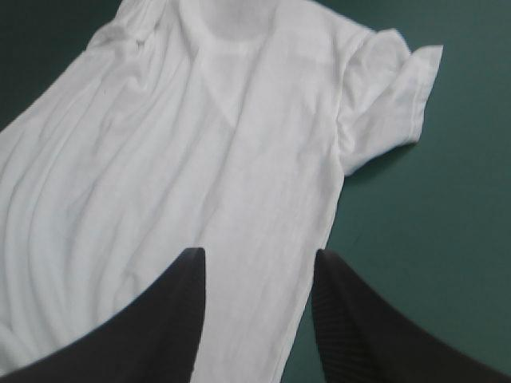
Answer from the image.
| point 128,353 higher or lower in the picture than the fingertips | lower |
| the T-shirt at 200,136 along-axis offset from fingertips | 32 cm |
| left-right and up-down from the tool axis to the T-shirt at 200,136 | left by 6 cm, then down by 4 cm |
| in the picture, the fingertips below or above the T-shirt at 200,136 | below |
